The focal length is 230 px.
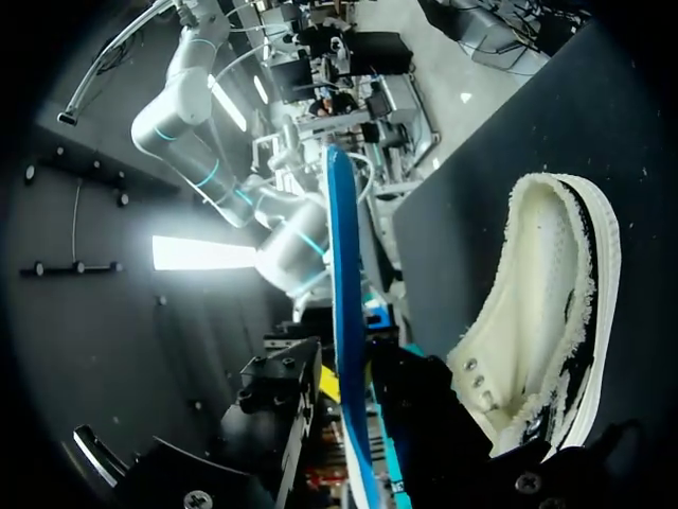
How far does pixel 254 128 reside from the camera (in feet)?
14.355

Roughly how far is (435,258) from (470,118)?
1.191 meters

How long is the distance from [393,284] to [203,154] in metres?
1.183

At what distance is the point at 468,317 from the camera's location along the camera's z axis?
285 millimetres

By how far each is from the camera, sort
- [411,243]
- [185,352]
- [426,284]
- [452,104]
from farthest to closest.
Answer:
[185,352]
[452,104]
[411,243]
[426,284]

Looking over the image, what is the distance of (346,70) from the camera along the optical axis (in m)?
1.498

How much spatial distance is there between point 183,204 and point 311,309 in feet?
10.564

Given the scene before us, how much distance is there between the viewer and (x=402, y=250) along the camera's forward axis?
2.050 feet

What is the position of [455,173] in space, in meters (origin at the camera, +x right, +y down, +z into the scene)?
(0.143, -0.113, 0.251)

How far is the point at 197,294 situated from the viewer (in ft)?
8.696

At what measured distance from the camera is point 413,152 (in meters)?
1.847

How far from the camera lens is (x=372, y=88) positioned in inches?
61.41

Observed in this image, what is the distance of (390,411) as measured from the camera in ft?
0.210

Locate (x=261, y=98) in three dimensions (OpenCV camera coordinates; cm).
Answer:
(-219.7, -423.8, 442.0)

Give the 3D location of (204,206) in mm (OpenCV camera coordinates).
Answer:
(-2155, -831, 2889)

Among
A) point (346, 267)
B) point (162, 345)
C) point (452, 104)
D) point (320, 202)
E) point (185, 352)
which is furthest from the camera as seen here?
point (185, 352)

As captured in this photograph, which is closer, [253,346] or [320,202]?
[320,202]

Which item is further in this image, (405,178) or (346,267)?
(405,178)

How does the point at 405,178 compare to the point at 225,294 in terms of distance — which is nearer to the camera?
the point at 405,178

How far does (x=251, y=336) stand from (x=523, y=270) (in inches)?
177.80

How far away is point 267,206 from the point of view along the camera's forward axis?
0.479 meters

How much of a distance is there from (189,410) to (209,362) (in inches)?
33.85

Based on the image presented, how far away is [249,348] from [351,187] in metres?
4.455
